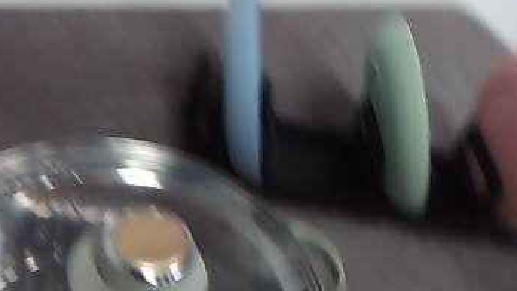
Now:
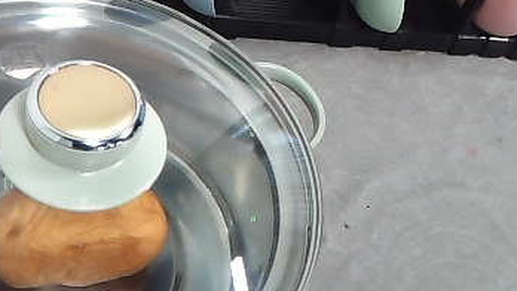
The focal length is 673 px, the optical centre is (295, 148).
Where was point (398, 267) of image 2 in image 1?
out of view
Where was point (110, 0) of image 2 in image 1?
[175, 162]
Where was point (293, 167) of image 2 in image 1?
out of view
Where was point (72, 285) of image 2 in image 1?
out of view
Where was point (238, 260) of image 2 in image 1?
out of view
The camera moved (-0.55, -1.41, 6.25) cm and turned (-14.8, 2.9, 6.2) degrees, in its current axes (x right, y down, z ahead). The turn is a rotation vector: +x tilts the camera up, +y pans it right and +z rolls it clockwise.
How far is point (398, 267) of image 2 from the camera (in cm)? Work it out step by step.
Same point in image 1: out of view, so can't triangulate
Depth by eye ≈ 51.6 cm
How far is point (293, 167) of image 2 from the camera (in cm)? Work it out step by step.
Same point in image 1: out of view, so can't triangulate
Depth by eye ≈ 36.4 cm
